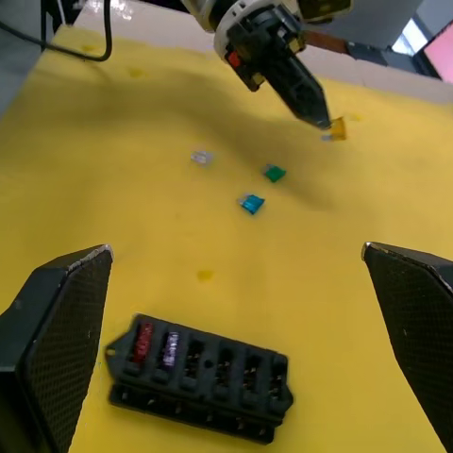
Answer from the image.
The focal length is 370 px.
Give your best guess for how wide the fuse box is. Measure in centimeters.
4.5
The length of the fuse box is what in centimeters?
10.2
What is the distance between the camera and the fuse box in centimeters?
18.6
